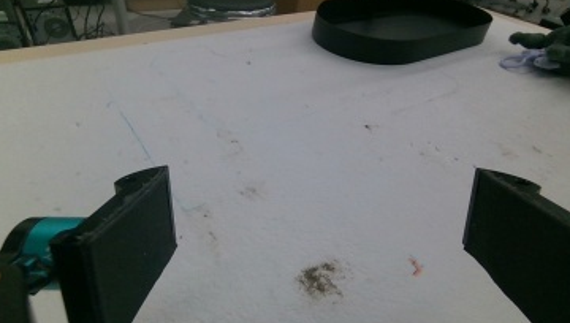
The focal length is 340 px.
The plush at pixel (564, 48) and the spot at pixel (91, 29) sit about 223 cm from each other.
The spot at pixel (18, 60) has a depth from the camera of 33 cm.
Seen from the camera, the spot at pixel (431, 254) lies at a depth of 20 cm.
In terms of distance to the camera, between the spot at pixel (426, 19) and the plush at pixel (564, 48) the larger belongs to the spot at pixel (426, 19).
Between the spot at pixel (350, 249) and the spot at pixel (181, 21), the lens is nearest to the spot at pixel (350, 249).
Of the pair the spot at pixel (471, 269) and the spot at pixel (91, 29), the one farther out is the spot at pixel (91, 29).
